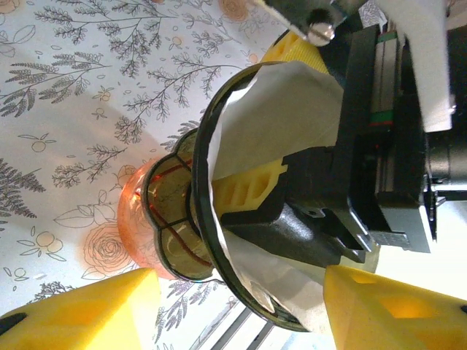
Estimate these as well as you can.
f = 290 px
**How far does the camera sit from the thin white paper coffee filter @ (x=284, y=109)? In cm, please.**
approx. 11.9 cm

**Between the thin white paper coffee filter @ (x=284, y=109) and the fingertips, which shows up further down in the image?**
the fingertips

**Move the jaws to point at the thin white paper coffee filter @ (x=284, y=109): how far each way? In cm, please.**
1.8 cm right, 4.5 cm up

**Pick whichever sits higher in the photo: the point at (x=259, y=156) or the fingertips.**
the point at (x=259, y=156)

